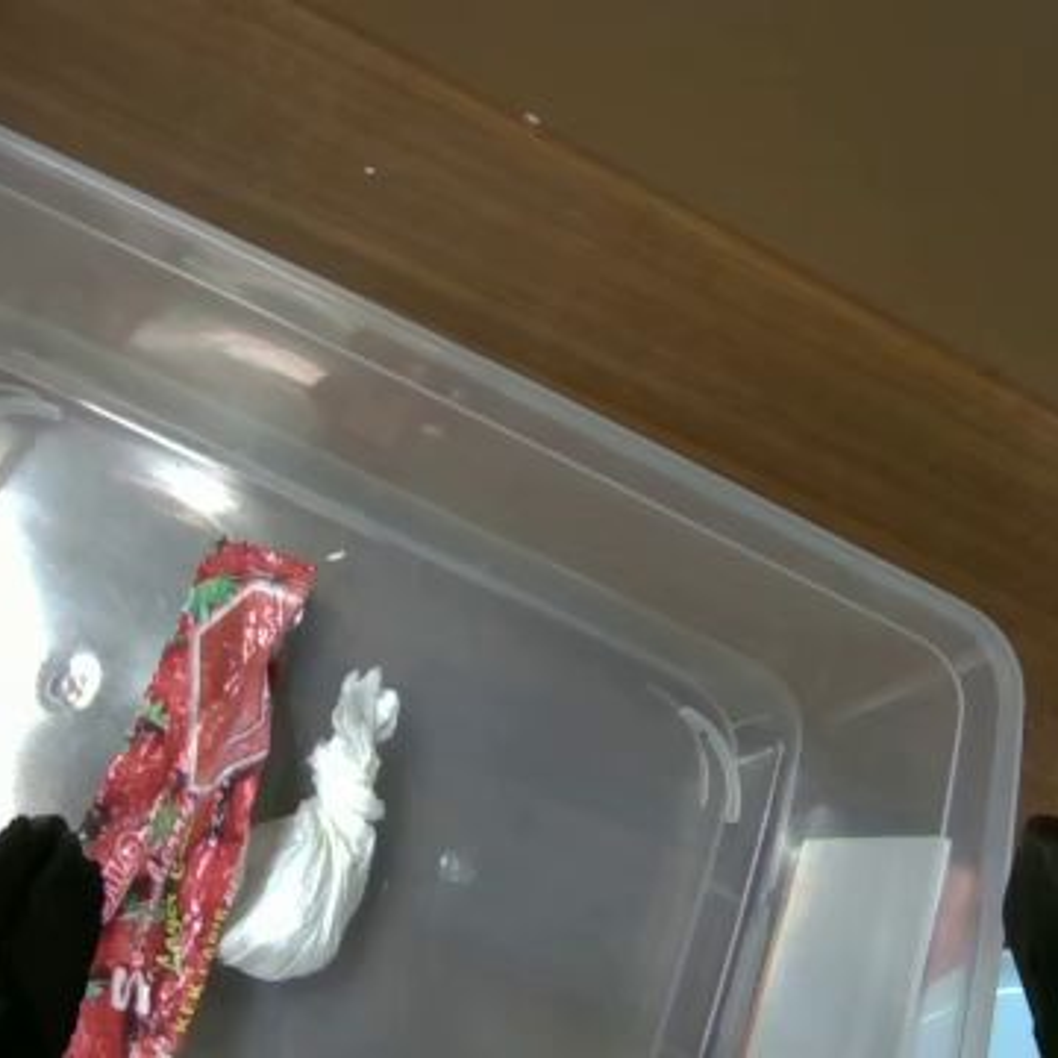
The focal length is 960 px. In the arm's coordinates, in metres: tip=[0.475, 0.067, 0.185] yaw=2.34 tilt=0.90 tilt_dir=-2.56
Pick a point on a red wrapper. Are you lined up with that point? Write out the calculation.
Red wrapper: pixel (171, 812)
Where the gripper would land if it went straight down: (387, 926)
Error right in the picture ≈ -0.058 m
Error up in the picture ≈ 0.025 m
Picture right, in the arm's axes = (cos(yaw), sin(yaw)) = (cos(2.34), sin(2.34)) = (-0.696, 0.718)
Picture up, in the arm's axes = (-sin(yaw), cos(yaw)) = (-0.718, -0.696)
Move = error right × picture right + error up × picture up = -0.058 × (-0.696, 0.718) + 0.025 × (-0.718, -0.696) = (0.022, -0.059) m
Goal = tip + move = (0.475, 0.067) + (0.022, -0.059) = (0.497, 0.008) m
Length of the move = √(0.022² + (-0.059)²) = 0.063 m
Lined up (within 0.02 m)? 0.063 ≥ 0.02, so no
